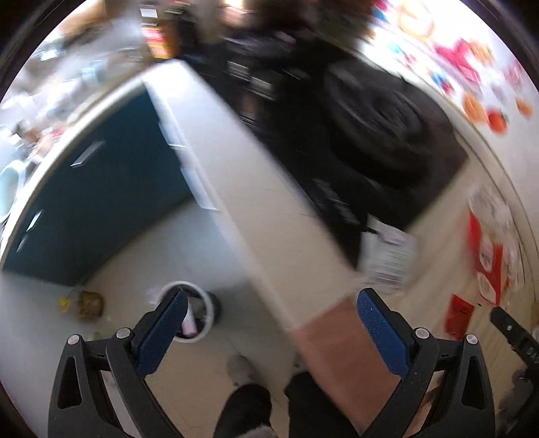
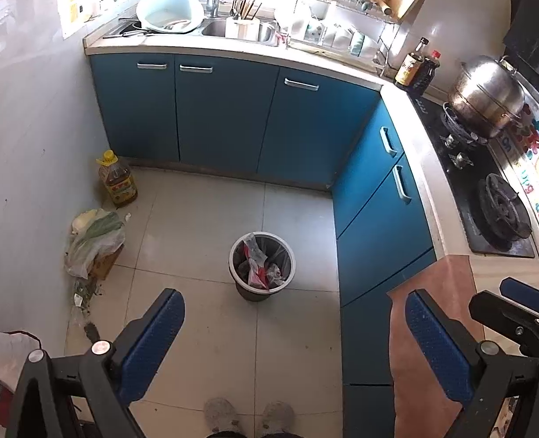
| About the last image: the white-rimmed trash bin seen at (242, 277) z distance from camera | 100.0 cm |
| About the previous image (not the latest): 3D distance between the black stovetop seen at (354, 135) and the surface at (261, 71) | 24.9 cm |
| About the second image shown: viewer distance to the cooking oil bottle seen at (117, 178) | 113.4 cm |
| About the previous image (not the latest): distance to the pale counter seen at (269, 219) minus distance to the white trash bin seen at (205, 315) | -49.5 cm |
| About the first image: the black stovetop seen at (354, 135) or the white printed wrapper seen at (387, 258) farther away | The black stovetop |
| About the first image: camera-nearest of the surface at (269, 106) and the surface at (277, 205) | The surface at (277, 205) |
